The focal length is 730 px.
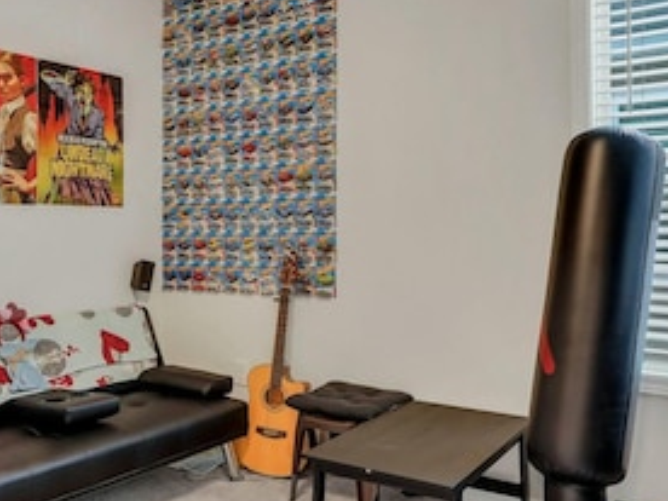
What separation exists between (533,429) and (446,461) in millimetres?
309

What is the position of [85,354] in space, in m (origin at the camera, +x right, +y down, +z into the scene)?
(-1.24, 0.52, 3.46)

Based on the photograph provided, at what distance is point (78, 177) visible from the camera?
12.2 feet

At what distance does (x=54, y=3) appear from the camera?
3544 mm

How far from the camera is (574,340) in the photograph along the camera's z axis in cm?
254

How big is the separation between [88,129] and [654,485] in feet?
10.0

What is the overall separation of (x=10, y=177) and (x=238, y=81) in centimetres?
137

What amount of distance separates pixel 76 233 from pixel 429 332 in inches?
74.1

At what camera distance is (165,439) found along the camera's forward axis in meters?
3.05

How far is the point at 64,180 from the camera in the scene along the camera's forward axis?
3642 millimetres

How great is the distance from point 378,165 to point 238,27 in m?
1.17

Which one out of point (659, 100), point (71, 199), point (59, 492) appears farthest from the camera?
point (71, 199)

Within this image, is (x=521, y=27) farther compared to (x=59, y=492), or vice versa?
(x=521, y=27)

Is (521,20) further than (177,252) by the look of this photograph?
No

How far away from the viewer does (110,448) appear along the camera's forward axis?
2.78 metres

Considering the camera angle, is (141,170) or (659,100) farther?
(141,170)

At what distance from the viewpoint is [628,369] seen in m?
2.54

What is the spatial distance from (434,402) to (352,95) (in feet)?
5.04

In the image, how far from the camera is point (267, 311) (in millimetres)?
3965

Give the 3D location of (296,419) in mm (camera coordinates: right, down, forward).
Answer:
(-205, 823, 3582)

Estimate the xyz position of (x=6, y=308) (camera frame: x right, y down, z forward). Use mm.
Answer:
(-1605, 285, 3337)

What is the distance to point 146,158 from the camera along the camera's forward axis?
4.18m

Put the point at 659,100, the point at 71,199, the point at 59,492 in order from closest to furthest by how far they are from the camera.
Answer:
the point at 59,492 → the point at 659,100 → the point at 71,199
